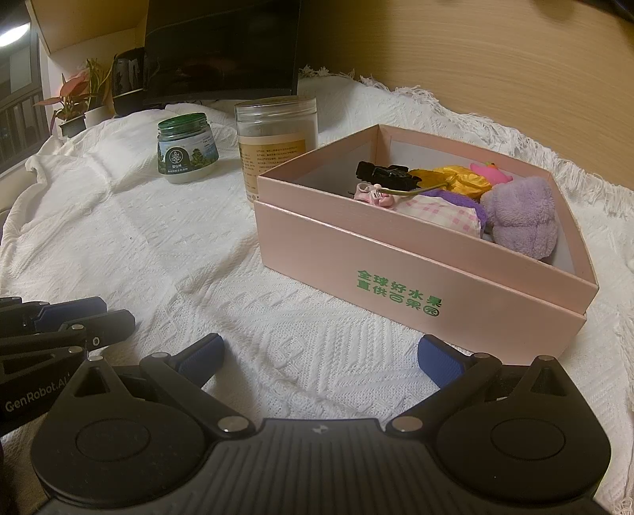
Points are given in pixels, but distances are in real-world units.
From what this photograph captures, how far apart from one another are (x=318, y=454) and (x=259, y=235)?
0.513 ft

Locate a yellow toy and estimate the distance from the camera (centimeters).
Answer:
(463,180), 21.1 centimeters

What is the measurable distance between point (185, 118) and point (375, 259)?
0.32 meters

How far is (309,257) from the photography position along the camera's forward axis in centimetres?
17.4

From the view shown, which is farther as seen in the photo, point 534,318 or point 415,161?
point 415,161

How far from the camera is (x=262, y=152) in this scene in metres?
0.23

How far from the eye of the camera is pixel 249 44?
344 millimetres

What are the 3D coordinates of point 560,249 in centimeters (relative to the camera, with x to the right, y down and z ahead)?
(16.1, -1.2, 14.9)

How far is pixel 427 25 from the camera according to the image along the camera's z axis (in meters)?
0.28

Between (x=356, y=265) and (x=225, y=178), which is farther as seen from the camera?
(x=225, y=178)

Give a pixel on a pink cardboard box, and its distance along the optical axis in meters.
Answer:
[416,285], 0.142 meters

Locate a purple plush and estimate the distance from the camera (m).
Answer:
(523, 216), 0.152 m

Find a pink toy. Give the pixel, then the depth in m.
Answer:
(489, 171), 0.232 m

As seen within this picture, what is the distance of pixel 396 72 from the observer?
0.36m

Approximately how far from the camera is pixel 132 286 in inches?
7.43

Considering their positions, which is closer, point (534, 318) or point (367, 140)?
point (534, 318)

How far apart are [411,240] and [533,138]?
0.974 ft

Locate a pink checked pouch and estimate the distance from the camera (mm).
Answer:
(440, 212), 157 mm

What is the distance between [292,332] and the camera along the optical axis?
162 mm

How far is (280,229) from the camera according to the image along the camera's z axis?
0.570ft

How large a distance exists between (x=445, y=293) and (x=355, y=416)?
2.83 inches

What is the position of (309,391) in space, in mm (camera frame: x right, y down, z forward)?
(-4, 59, 133)
